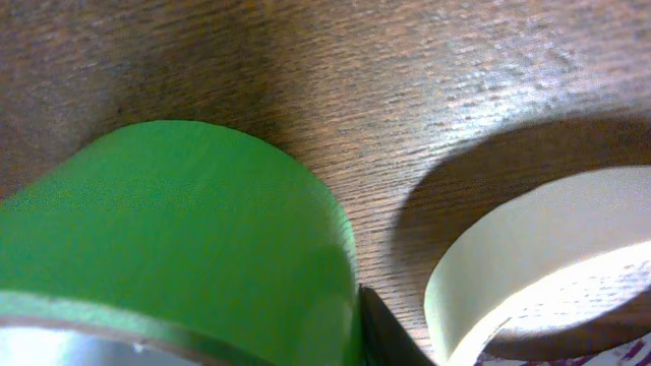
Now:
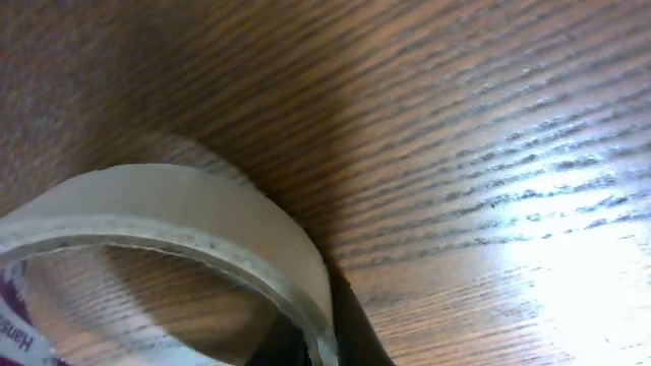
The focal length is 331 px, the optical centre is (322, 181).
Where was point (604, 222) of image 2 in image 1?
out of view
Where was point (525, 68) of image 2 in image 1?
out of view
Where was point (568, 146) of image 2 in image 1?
out of view
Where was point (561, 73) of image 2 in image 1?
out of view
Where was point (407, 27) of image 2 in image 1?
out of view
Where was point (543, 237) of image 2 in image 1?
out of view
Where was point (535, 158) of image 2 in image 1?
out of view
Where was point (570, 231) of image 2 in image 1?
out of view
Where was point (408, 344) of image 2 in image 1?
out of view
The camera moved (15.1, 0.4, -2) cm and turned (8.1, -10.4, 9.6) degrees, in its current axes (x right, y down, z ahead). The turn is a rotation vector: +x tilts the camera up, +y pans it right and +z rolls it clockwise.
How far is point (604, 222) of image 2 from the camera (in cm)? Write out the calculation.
Match in image 1: out of view, so can't triangulate
Estimated depth ≈ 8.1 cm
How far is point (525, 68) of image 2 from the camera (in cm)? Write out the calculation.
Match in image 1: out of view, so can't triangulate
Estimated depth ≈ 6.9 cm
